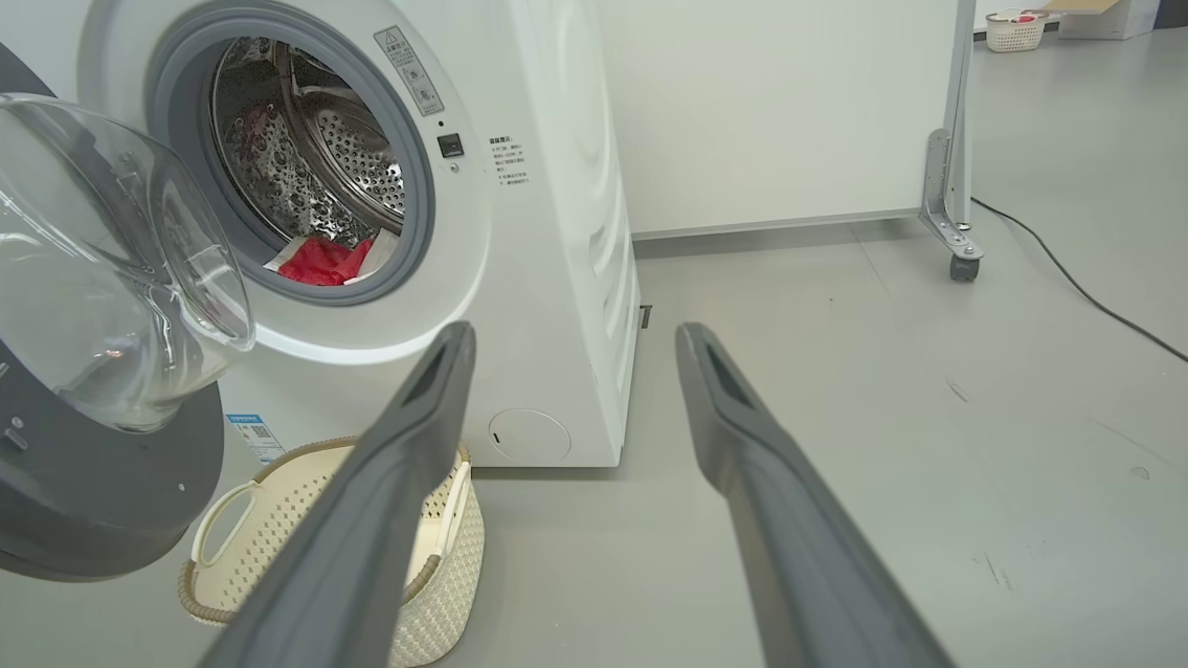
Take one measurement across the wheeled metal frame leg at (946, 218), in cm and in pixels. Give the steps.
Physical size ≈ 24.0 cm
Endpoints: (927, 150), (964, 281)
Size in the image = √((964 − 927)² + (281 − 150)²) = 136 px
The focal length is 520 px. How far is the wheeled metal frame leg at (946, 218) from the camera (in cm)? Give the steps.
Depth = focal length × physical size ÷ size in the image = 520 × 24.0 ÷ 136 = 91.8 cm
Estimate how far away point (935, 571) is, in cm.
48.1
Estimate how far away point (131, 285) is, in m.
0.346
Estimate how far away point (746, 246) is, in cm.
112.2
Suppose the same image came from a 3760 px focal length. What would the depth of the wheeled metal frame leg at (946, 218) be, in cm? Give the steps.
Depth = focal length × physical size ÷ size in the image = 3760 × 24.0 ÷ 136 = 663.5 cm
